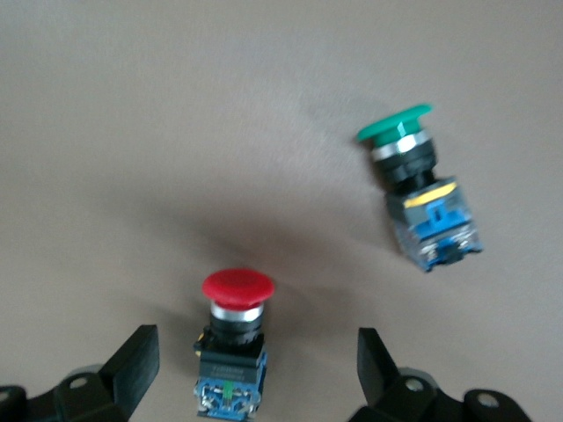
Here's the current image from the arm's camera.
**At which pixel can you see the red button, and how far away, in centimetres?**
<235, 338>, 18.2 cm

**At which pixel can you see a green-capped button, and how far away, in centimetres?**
<418, 188>, 16.4 cm

